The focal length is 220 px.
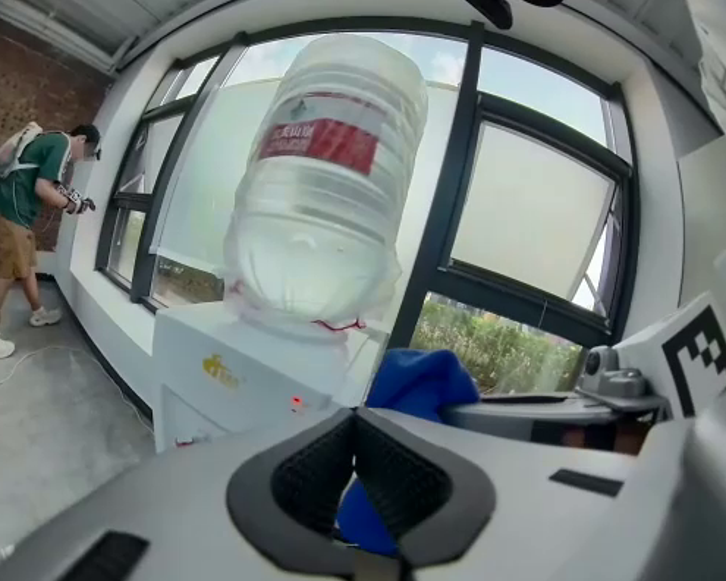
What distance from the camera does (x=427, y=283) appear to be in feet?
2.56

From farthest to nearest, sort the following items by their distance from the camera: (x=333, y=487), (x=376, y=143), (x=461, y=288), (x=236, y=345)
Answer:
(x=461, y=288), (x=376, y=143), (x=236, y=345), (x=333, y=487)

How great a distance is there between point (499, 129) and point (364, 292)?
1.13 metres

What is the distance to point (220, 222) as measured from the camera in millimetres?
1077

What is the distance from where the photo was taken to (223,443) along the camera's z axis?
5.6 cm

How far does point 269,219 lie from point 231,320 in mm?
147

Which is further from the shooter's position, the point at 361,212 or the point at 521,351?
the point at 521,351

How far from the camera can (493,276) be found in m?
0.76

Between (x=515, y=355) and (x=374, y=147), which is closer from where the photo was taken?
(x=374, y=147)

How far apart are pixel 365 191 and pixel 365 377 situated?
0.752ft

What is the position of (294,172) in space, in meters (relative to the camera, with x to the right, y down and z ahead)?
(-0.078, -0.137, 0.234)

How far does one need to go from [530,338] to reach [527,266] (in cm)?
31.2

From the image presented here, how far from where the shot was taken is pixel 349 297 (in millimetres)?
299

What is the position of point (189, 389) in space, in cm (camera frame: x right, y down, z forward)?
(-21.6, 12.2, 21.7)

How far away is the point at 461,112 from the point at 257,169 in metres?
0.95

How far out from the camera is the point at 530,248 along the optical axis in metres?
0.77

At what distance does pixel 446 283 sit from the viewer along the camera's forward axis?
795mm

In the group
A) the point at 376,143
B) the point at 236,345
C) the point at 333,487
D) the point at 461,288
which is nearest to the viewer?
the point at 333,487

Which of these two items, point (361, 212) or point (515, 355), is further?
point (515, 355)

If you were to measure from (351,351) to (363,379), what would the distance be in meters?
0.08

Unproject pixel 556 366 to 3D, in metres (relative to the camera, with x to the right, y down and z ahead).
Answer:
(0.903, 0.338, 0.812)

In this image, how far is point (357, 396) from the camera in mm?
212

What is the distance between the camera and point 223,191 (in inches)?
42.38
